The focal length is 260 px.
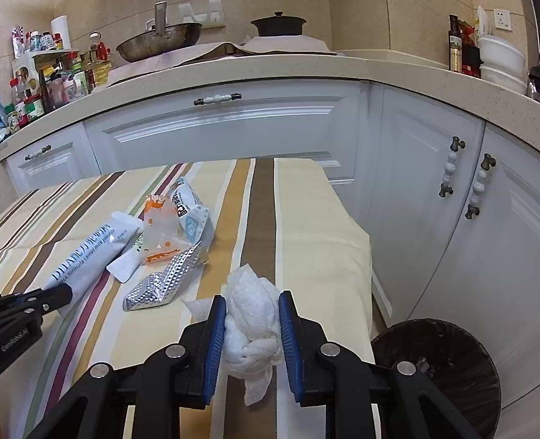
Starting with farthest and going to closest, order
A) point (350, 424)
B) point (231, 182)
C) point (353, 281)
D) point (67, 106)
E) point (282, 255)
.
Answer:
point (67, 106) → point (231, 182) → point (282, 255) → point (353, 281) → point (350, 424)

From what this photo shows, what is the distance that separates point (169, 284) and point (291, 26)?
2.904ft

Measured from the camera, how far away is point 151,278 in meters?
0.181

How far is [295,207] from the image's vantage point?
282mm

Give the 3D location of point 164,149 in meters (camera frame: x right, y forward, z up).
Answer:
(-0.277, 0.622, 0.191)

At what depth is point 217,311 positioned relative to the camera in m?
0.098

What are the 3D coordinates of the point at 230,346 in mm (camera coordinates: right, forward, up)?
(-16, 97, -53)

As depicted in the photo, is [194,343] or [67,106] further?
[67,106]

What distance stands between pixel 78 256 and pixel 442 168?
56.7 centimetres

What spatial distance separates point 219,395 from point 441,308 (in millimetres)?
511

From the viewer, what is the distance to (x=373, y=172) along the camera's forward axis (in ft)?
2.291

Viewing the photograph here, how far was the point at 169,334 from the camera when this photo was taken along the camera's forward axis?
15.5 cm

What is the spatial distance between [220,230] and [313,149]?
1.712 ft

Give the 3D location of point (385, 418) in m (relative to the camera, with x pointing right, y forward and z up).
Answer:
(0.038, 0.055, -0.060)

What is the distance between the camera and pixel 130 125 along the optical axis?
57.1 cm

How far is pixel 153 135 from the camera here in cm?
59.6

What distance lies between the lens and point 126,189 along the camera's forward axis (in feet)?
1.170

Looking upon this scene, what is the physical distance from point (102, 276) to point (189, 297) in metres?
0.100

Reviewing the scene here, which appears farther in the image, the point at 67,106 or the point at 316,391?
the point at 67,106

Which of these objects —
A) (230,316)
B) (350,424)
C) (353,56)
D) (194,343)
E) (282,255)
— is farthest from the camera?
(353,56)

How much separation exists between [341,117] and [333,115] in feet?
0.084

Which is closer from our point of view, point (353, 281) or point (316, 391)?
point (316, 391)

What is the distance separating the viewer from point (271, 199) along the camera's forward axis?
296 millimetres
